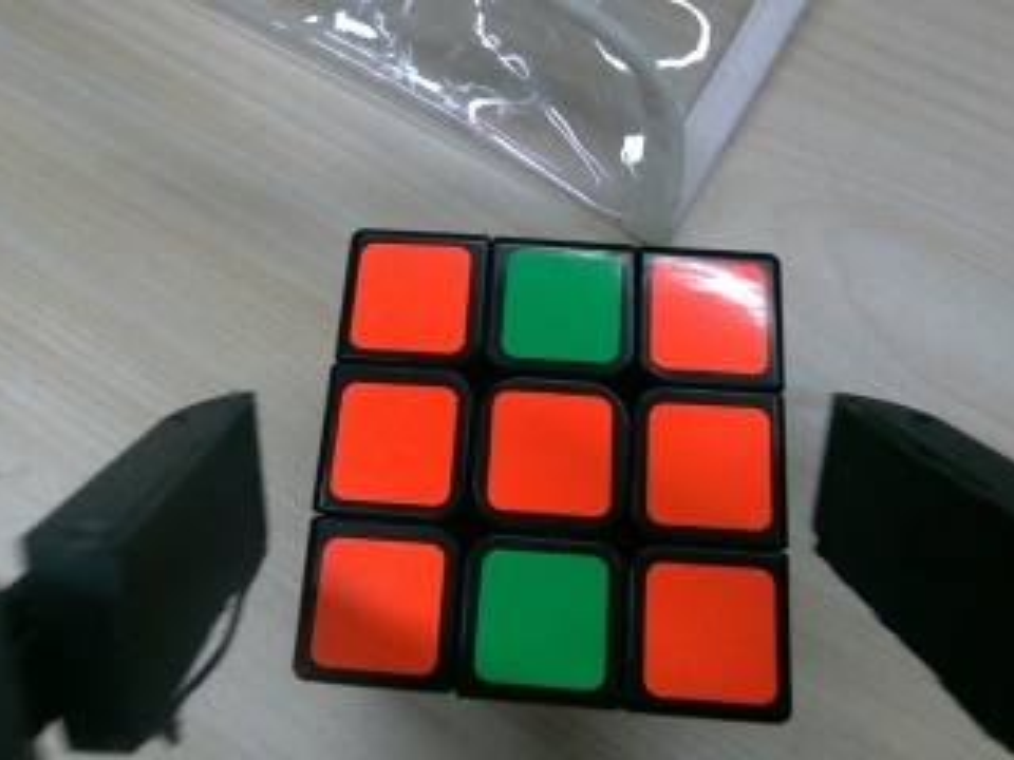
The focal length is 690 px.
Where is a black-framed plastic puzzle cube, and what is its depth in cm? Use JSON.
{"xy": [543, 562], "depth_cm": 8.0}
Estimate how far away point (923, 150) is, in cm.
15.2
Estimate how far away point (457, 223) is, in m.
0.152
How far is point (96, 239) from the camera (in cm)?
15.5
